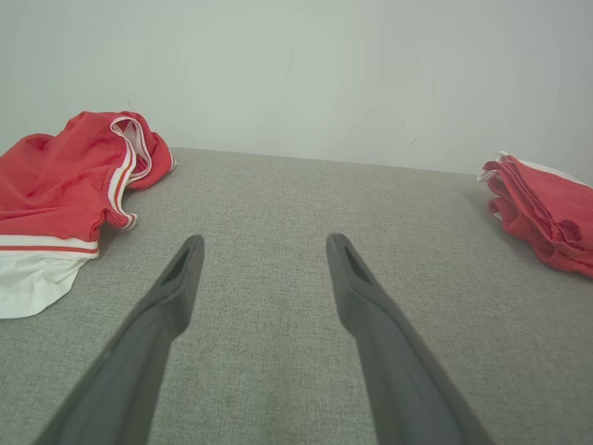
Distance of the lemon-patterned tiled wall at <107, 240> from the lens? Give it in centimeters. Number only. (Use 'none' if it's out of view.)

none

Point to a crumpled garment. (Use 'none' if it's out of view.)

<46, 191>

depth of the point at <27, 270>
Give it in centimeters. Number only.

19.4

